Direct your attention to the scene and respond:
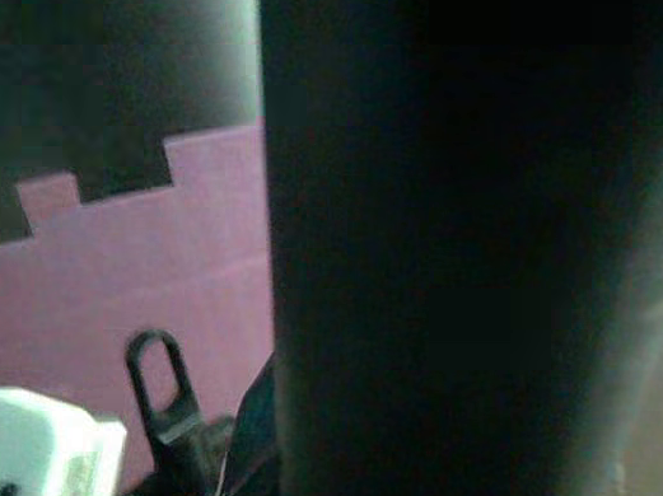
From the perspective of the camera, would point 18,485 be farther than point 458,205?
Yes

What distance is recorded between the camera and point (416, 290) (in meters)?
0.059

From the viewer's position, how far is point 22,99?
14.60 inches

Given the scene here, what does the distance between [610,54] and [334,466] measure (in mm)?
58

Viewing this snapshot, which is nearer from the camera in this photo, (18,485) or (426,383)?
(426,383)

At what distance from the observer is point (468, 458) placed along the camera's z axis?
0.204 ft

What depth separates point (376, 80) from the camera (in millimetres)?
56

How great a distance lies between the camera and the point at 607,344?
6.0cm

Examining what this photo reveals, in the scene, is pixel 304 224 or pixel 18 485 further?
pixel 18 485

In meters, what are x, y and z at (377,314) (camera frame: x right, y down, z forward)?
(0.005, 0.008, 0.061)

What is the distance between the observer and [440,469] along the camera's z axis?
0.206 ft

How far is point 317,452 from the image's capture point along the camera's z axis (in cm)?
6.9

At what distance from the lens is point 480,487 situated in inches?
2.48

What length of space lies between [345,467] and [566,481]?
0.029m

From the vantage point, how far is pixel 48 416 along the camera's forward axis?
0.137 metres

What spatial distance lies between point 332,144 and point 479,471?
0.143ft

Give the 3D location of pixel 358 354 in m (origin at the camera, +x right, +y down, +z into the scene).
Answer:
(0.003, 0.013, 0.063)

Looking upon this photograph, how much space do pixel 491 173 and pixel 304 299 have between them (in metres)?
0.027

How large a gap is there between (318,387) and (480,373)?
0.068 ft

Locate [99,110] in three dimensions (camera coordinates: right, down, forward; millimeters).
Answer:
(-172, -103, 393)

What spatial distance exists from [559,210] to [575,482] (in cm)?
3.6
